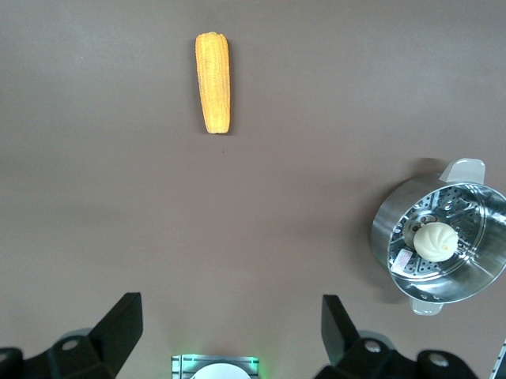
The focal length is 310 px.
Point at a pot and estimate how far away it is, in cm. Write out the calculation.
Position in the image: (454, 197)
Opposite edges: (410, 180), (480, 290)
Span in the image = √((480 − 410)² + (290 − 180)²) = 130 px
Actual span ≈ 25.2 cm
Depth = focal length × actual span ÷ span in the image = 310 × 25.2 ÷ 130 = 60.1 cm
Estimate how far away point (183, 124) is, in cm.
53.8
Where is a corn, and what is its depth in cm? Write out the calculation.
Position in the image: (211, 46)
Opposite edges: (210, 32), (217, 132)
Span in the image = √((217 − 210)² + (132 − 32)²) = 100 px
Actual span ≈ 15.2 cm
Depth = focal length × actual span ÷ span in the image = 310 × 15.2 ÷ 100 = 47.1 cm
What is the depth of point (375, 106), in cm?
54.4
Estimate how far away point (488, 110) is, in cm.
55.5
